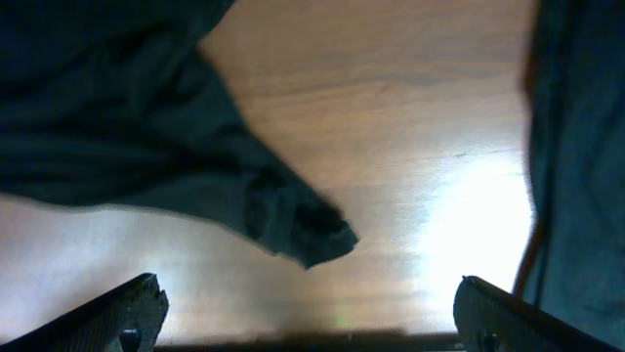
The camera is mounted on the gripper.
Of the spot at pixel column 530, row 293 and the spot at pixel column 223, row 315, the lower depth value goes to the spot at pixel column 530, row 293.
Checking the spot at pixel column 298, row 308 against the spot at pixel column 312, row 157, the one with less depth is the spot at pixel column 312, row 157.
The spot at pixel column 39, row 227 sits 16.3 inches from the camera.
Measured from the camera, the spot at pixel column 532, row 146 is 12.2 inches away.
